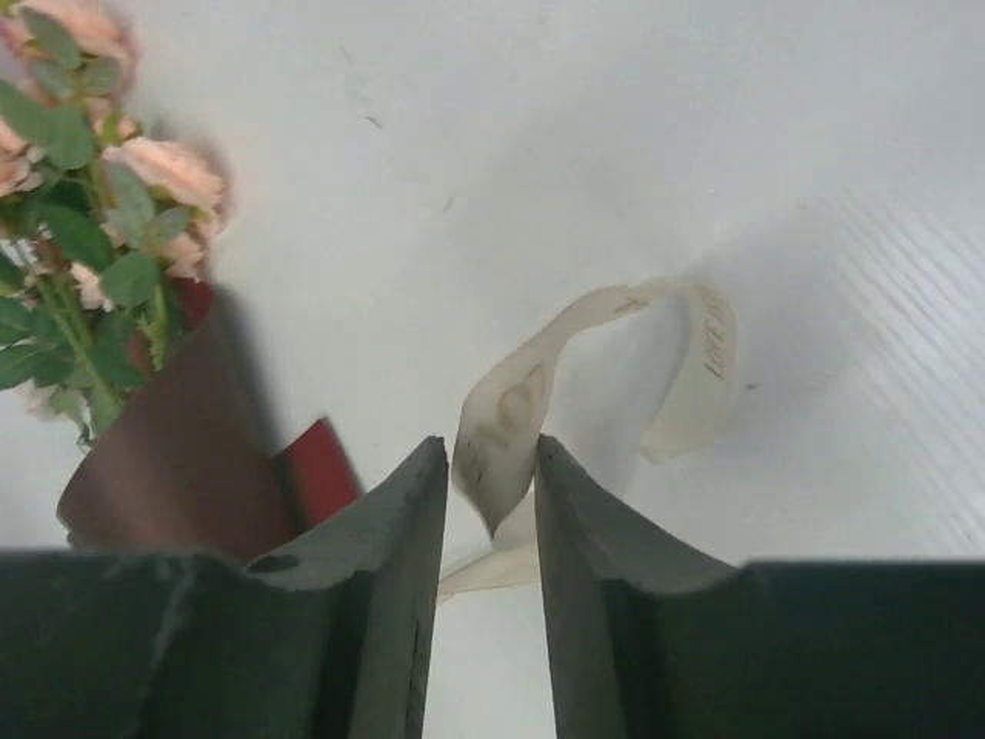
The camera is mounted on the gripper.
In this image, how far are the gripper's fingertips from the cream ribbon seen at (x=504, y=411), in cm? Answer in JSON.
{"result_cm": 1.1}
